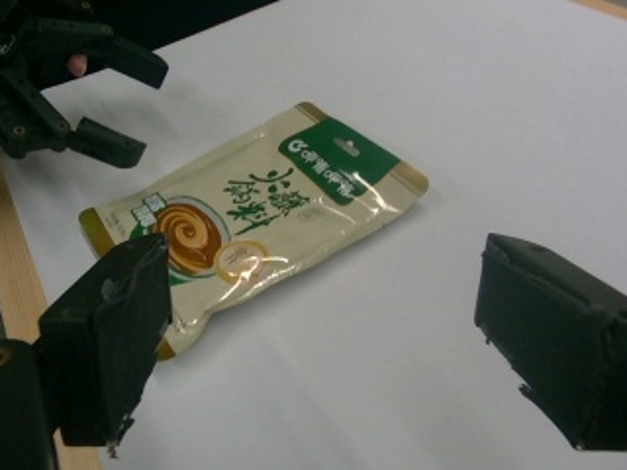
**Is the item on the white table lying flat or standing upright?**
Lying flat

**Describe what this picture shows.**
A cream, green and gold food packet with Chinese writing lies on a white table, with dark gripper jaws at the lower left and right and another dark robotic gripper at the upper left.

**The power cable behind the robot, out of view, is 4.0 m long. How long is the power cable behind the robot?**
4.0 m

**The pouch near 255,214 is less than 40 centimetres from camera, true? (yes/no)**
Yes.

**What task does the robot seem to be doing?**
Probably picking up a food packet

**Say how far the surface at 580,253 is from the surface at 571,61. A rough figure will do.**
Around 19 centimetres.

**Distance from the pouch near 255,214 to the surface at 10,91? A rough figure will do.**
Around 15 centimetres.

